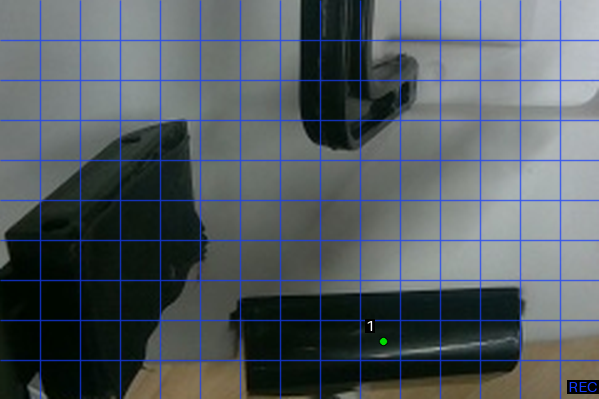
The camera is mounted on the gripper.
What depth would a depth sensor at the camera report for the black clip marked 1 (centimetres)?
13.1 centimeters

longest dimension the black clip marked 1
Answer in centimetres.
6.9 centimeters

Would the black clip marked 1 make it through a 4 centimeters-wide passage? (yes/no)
yes

